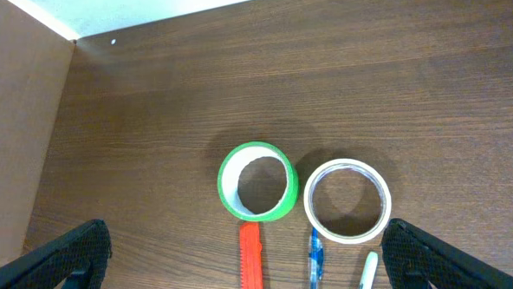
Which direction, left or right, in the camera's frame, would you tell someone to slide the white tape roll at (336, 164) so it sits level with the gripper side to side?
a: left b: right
a
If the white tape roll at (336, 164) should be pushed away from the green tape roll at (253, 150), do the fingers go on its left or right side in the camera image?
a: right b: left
b
